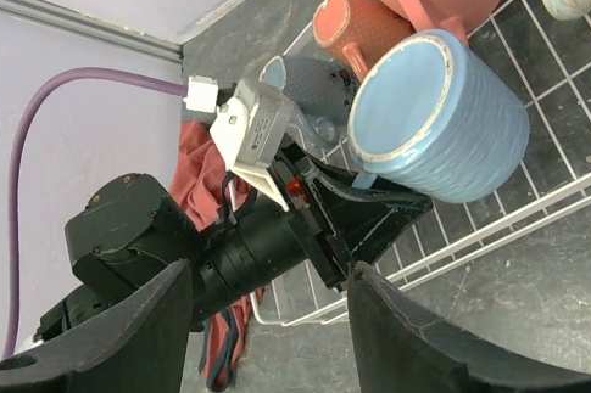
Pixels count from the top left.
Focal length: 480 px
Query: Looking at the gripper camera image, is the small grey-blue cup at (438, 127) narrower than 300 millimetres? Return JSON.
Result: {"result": true}
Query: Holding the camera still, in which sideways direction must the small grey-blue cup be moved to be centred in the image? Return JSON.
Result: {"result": "left"}
